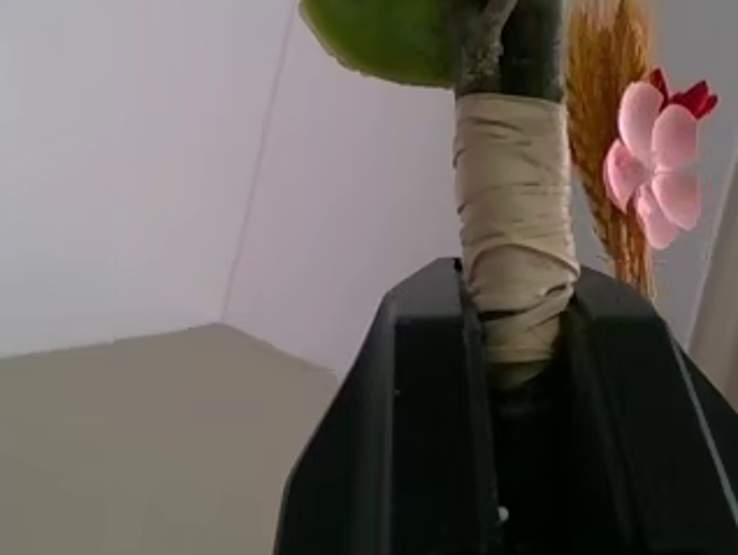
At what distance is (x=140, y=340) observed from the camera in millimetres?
891

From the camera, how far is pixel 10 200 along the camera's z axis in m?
0.688

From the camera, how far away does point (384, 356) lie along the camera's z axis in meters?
0.076

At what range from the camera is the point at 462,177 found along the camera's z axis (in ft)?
0.279

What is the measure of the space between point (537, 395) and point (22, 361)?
2.408ft

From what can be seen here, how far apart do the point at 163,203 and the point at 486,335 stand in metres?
0.779

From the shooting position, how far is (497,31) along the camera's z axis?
3.40 inches

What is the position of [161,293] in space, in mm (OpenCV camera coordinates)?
(-193, 15, 867)

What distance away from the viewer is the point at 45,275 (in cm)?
73.9

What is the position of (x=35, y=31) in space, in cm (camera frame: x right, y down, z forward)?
(-24.0, -17.8, 66.2)

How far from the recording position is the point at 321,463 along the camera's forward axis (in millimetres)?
68

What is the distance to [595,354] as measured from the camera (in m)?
0.076

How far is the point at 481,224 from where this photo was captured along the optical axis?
0.085 m

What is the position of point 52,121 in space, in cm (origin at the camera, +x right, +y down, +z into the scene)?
(-23.9, -11.8, 69.8)

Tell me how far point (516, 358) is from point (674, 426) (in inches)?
0.73
